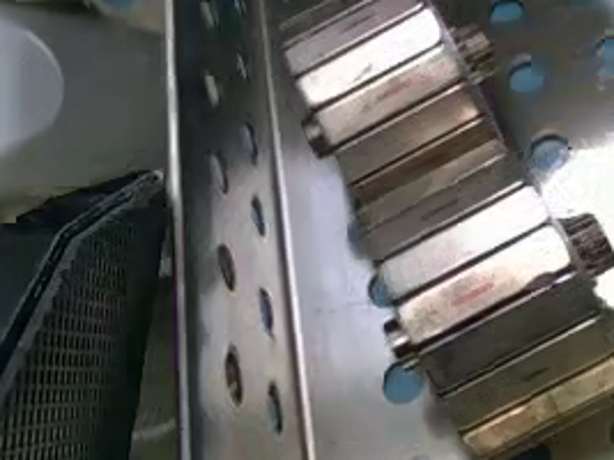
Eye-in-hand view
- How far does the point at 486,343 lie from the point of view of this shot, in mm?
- Depth: 96 millimetres.
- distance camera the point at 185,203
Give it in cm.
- It's 10.1 centimetres away.
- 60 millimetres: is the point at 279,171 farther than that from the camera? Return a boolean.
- true
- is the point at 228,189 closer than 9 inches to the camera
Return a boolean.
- true
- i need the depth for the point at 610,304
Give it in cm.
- That's 10.8 centimetres.
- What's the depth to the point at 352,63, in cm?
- Depth: 11.5 centimetres.
